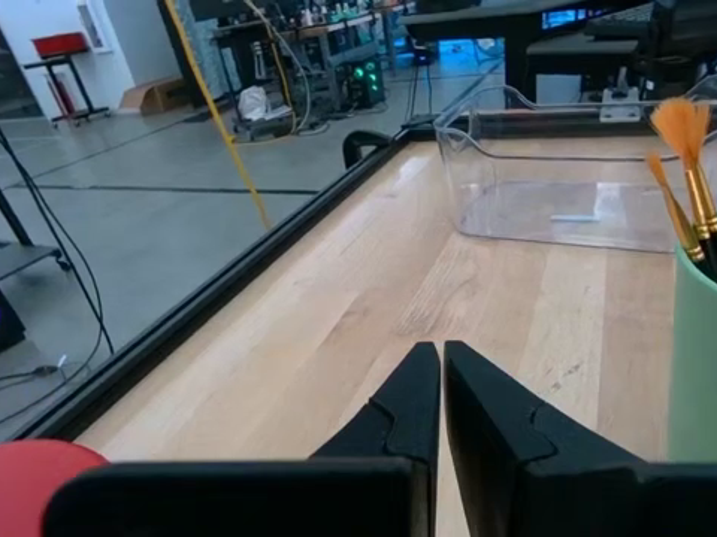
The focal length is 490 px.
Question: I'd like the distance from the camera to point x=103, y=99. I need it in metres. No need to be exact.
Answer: ~6.1 m

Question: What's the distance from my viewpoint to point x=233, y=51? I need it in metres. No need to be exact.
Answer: ~5.1 m

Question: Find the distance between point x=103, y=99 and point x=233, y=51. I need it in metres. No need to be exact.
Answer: ~2.1 m

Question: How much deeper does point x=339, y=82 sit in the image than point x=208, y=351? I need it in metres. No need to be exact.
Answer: ~4.8 m

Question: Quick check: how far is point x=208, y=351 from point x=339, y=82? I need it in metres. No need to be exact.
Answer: ~5.2 m

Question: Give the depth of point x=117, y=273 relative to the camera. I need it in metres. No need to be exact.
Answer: ~2.7 m

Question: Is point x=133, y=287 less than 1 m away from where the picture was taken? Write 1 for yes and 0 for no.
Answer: 0

